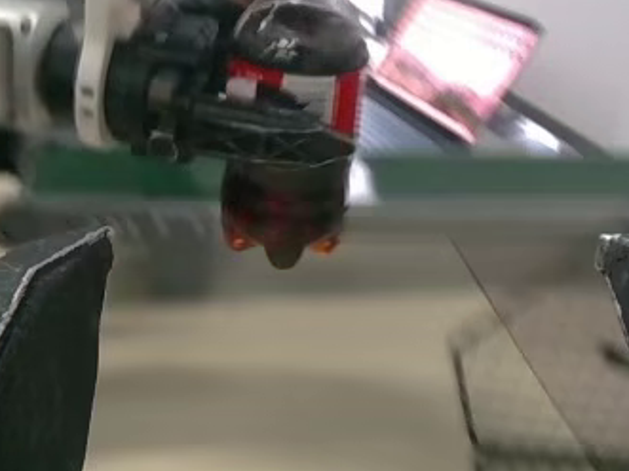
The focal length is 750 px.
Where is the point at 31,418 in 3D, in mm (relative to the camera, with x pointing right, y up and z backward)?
(-27, -18, -73)

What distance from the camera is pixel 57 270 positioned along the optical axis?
0.077 meters

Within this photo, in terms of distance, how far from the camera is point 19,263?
0.264ft

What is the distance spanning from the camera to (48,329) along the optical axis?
0.075 meters

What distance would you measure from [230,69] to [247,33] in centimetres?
1.9

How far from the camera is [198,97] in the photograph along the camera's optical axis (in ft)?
1.064

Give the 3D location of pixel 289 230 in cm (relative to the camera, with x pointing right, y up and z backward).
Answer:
(-1.2, 0.2, -35.2)

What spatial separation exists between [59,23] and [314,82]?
0.406ft

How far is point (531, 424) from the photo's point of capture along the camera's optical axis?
0.432m

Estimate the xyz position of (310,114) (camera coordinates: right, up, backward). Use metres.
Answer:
(-0.002, 0.053, -0.326)

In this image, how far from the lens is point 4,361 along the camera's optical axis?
0.066 m

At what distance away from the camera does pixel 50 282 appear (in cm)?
7.5

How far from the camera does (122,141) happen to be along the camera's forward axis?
1.109 ft

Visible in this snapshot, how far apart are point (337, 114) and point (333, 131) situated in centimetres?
1.7

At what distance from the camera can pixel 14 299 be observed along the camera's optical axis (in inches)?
2.79
